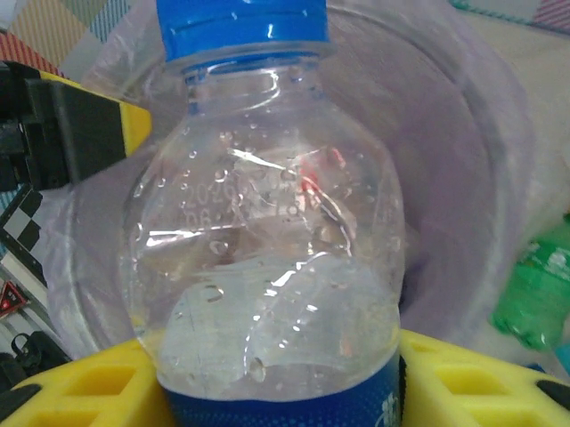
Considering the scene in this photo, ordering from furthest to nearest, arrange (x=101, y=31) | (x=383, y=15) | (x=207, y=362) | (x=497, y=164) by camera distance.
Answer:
(x=101, y=31), (x=383, y=15), (x=497, y=164), (x=207, y=362)

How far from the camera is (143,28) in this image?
0.741ft

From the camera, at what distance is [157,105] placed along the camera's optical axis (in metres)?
0.254

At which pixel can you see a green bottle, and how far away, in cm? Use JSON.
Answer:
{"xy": [539, 294], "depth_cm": 34.1}

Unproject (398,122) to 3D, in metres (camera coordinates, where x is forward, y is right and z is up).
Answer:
(0.247, 0.083, 0.066)

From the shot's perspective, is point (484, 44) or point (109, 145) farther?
point (109, 145)

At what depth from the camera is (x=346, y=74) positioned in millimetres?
241

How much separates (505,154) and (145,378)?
0.553 feet

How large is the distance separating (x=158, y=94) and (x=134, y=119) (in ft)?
0.103

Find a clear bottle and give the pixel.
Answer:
(268,258)

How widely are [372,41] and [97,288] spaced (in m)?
0.232

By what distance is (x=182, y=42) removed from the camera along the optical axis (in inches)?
3.00

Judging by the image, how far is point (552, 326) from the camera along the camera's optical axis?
334mm

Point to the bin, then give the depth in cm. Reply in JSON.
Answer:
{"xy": [463, 170], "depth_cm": 18.1}

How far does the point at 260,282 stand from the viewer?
0.068m

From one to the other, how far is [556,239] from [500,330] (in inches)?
4.33

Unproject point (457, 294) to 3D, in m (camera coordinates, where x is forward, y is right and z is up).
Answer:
(0.170, 0.086, -0.039)

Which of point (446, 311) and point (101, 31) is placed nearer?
point (446, 311)

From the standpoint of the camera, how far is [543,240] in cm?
35.9

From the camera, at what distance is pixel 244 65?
81 mm
